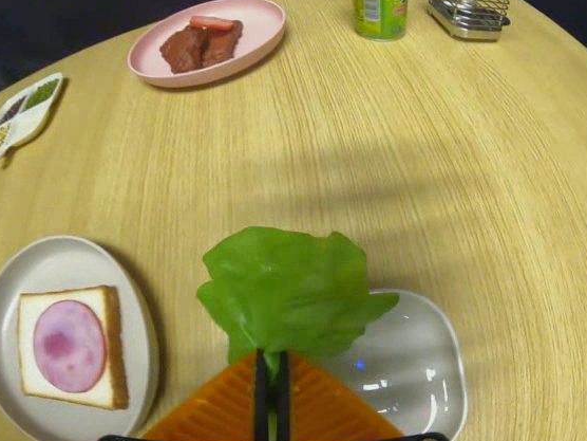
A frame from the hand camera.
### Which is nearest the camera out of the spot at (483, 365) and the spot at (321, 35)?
The spot at (483, 365)

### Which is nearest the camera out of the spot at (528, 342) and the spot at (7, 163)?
The spot at (528, 342)

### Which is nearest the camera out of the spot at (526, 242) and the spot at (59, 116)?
The spot at (526, 242)

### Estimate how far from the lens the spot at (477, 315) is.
0.196 meters

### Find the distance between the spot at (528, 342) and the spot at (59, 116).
0.583 meters

